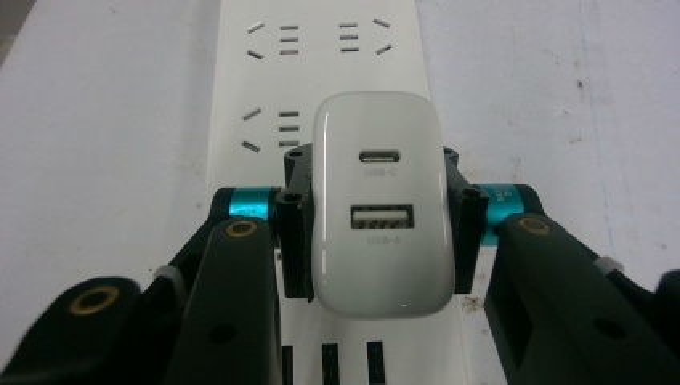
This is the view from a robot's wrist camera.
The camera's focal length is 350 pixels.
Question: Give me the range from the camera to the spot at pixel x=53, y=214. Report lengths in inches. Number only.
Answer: 6.0

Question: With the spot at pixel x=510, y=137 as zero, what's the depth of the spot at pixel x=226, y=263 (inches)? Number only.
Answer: -4.0

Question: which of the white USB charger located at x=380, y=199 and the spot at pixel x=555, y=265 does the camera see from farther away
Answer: white USB charger located at x=380, y=199

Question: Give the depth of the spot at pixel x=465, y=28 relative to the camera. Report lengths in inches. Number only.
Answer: 7.3

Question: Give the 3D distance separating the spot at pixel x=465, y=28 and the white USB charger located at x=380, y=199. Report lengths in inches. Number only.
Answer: 5.8

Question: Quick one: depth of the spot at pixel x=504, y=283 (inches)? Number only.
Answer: 2.9

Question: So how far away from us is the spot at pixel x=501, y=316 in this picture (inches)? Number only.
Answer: 2.9

